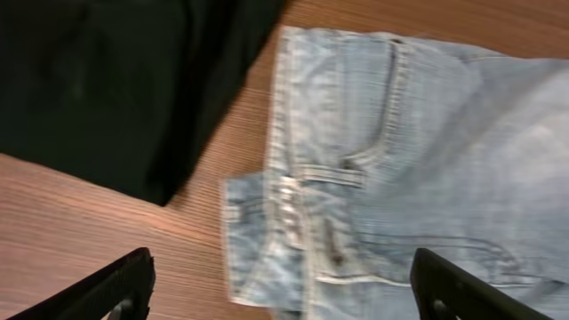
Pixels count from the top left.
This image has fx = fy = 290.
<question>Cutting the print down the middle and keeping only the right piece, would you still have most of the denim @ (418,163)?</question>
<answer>yes</answer>
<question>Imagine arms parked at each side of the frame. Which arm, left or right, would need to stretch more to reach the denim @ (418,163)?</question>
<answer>left</answer>
